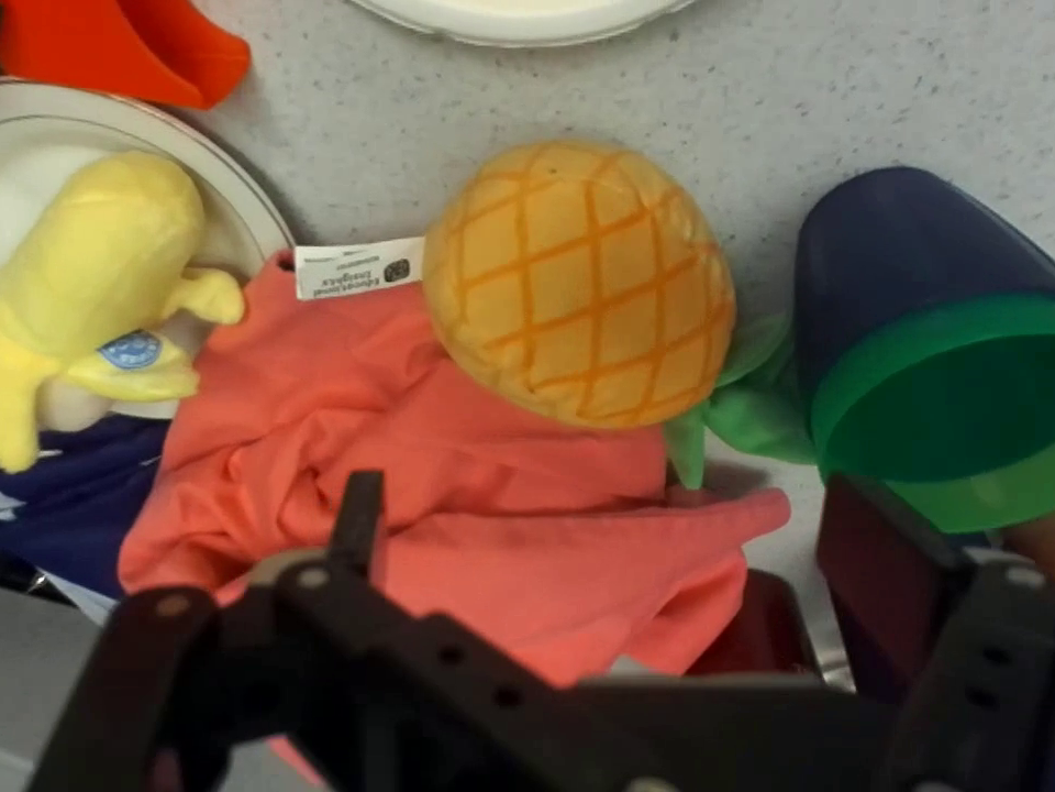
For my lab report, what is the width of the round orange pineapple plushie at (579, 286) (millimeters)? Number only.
94
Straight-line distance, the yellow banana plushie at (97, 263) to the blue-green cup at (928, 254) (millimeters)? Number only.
239
